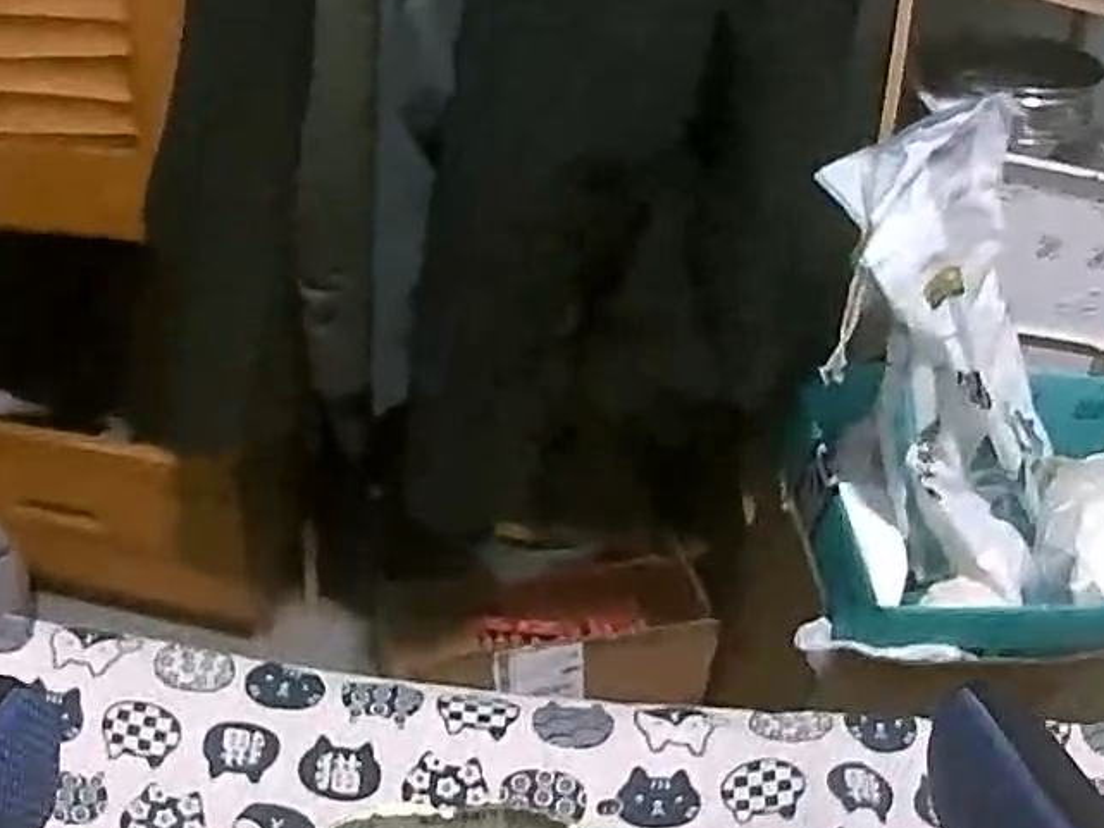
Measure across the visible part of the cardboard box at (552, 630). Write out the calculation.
Actual size ~ 29.3 cm
Endpoints: (381, 630), (715, 630)
Size in the image = 715 - 381 = 334 px
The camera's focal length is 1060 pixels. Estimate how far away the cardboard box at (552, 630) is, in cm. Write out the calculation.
Depth = focal length * actual size / size in the image = 1060 * 29.3 / 334 = 93.0 cm
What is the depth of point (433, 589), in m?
0.93
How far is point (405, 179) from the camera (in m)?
0.64
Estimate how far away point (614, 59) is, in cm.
58.9
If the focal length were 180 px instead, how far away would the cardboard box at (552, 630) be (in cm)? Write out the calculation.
Depth = focal length * actual size / size in the image = 180 * 29.3 / 334 = 15.8 cm
